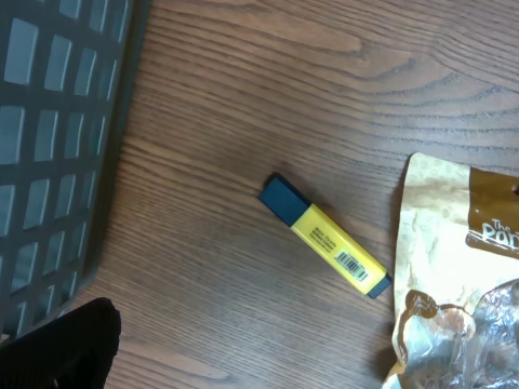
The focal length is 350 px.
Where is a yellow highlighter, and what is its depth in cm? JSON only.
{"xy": [290, 205], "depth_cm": 25.1}
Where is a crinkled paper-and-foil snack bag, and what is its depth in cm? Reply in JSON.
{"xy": [509, 238], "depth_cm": 22.4}
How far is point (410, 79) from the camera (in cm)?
24.9
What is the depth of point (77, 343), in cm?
7.4
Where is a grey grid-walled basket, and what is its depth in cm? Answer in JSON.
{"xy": [48, 50], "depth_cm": 15.6}
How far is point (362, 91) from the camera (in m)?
0.253
